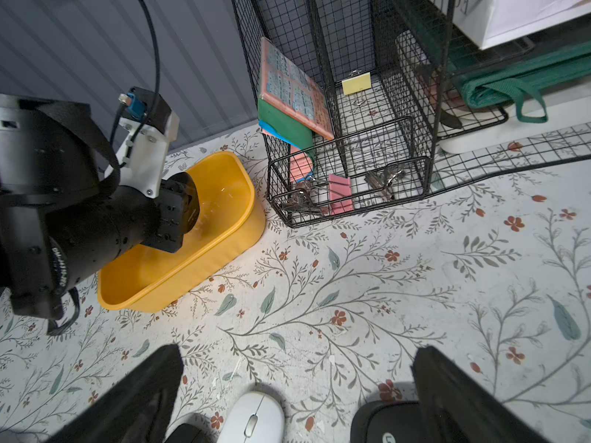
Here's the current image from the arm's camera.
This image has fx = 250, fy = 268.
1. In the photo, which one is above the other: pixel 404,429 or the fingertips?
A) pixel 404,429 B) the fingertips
B) the fingertips
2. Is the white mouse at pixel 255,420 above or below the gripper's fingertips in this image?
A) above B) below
B) below
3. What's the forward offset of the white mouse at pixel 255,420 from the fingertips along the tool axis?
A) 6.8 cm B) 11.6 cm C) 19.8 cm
A) 6.8 cm
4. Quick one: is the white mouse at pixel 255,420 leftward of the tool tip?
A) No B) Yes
B) Yes
